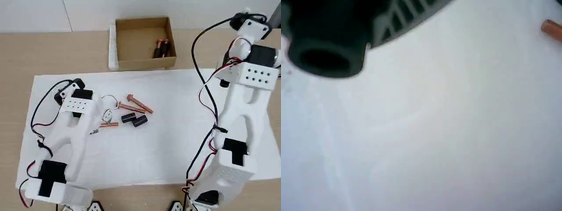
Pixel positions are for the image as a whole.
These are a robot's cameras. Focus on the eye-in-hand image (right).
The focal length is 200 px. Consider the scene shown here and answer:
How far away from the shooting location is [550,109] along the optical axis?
25.5cm

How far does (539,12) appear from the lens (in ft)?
0.816

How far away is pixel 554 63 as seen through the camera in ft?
0.826

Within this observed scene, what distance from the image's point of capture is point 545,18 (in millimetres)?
249

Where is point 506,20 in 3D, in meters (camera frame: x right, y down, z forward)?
(0.101, -0.108, 0.252)

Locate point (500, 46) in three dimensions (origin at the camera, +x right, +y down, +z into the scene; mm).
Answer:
(94, -76, 254)

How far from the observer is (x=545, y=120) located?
0.256 metres

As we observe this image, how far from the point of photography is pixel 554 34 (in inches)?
9.69

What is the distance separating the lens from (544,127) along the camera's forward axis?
25.6 cm

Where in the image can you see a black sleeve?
(325, 55)

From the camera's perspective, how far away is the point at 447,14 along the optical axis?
0.256 meters
